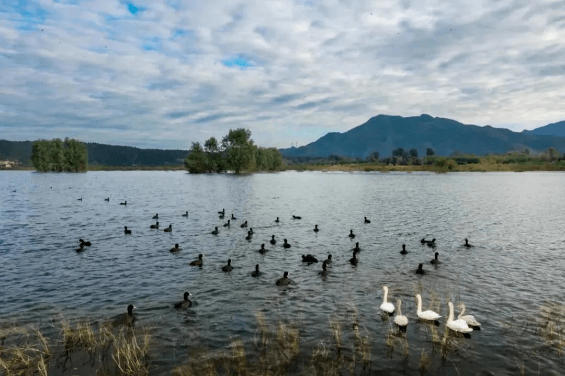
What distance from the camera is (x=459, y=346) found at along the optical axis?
1363cm

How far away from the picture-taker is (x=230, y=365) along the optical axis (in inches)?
484

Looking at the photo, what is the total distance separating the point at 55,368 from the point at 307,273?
14434 mm

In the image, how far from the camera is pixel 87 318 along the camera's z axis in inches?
631

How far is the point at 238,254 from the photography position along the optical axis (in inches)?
1134

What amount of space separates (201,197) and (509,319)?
68087 millimetres

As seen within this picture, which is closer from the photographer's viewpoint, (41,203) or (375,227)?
(375,227)

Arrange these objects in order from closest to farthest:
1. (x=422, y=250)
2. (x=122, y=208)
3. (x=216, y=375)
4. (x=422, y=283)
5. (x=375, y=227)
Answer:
(x=216, y=375)
(x=422, y=283)
(x=422, y=250)
(x=375, y=227)
(x=122, y=208)

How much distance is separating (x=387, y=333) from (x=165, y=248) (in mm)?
21179

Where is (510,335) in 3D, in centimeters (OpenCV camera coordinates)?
(902, 586, 1444)

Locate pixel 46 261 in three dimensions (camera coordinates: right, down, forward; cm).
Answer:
(-1676, 523, 2589)

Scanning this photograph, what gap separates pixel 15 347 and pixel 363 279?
55.6 feet

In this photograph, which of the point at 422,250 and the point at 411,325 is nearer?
the point at 411,325

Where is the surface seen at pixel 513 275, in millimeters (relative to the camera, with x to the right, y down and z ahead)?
(14286, 5391, 22516)

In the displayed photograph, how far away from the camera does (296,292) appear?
1961cm

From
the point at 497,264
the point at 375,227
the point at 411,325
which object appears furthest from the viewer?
the point at 375,227

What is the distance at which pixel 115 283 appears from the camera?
21.0 m

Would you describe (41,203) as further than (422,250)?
Yes

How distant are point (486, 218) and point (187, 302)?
4308cm

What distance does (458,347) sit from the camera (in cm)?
1358

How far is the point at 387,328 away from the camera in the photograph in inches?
596

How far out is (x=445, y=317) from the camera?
16.1 meters

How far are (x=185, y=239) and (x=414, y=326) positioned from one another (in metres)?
24.1
